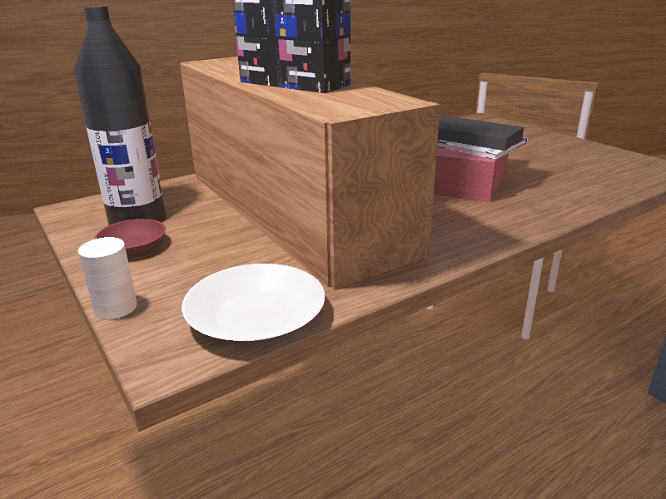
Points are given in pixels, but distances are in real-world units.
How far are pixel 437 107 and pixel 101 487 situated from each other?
1375 millimetres

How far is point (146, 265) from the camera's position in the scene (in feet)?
2.45

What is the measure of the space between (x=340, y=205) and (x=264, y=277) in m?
0.14

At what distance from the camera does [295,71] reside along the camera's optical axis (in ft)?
2.41

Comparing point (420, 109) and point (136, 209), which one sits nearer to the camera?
point (420, 109)

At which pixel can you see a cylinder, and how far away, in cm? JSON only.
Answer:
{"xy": [108, 278], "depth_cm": 61.1}

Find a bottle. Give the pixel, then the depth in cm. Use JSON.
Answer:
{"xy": [117, 122], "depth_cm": 76.6}

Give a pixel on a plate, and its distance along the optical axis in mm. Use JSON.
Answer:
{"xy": [253, 302], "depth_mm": 654}

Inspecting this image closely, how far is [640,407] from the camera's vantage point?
171.4cm

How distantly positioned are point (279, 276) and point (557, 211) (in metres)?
0.48

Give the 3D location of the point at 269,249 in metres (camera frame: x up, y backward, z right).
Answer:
(-0.001, -0.781, -0.090)

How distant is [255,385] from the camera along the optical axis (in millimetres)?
1832

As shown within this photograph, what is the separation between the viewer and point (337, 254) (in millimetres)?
663

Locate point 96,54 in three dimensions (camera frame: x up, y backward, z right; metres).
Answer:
(0.258, -0.733, -0.313)

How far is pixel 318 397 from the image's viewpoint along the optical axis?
1775 mm

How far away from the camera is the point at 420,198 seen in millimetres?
702

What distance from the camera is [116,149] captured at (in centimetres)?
78.2

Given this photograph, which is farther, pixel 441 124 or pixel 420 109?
pixel 441 124

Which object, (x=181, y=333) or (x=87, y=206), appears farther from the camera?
(x=87, y=206)

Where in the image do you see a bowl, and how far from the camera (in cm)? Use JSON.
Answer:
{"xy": [135, 234], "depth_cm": 81.8}

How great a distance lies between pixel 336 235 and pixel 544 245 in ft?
1.09
